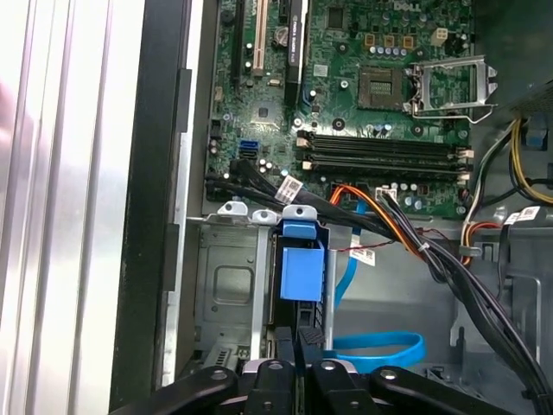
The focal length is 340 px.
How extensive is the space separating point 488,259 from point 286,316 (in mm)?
192

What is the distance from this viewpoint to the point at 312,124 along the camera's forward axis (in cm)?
32.0

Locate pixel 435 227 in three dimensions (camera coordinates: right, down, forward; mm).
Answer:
(152, 15, 322)

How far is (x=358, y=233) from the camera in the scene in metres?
0.272

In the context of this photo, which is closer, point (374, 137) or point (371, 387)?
point (371, 387)

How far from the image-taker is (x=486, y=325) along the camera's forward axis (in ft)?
0.689

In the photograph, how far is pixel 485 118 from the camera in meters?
0.316

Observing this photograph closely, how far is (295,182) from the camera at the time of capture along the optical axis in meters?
0.242

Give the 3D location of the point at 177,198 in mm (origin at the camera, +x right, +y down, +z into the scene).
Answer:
(-46, -6, 164)

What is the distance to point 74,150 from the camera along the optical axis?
0.337 meters

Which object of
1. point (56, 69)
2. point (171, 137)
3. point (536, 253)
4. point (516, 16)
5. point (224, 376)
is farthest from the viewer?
point (56, 69)

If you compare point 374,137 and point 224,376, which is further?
point 374,137

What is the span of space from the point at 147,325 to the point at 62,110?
11.24 inches

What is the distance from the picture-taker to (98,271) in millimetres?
329

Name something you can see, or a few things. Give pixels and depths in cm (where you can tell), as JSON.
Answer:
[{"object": "blue cable", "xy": [413, 349]}, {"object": "motherboard", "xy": [363, 104], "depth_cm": 32.1}]

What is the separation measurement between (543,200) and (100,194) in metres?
0.396

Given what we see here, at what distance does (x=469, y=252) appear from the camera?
289 millimetres

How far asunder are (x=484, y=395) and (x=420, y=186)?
183 mm
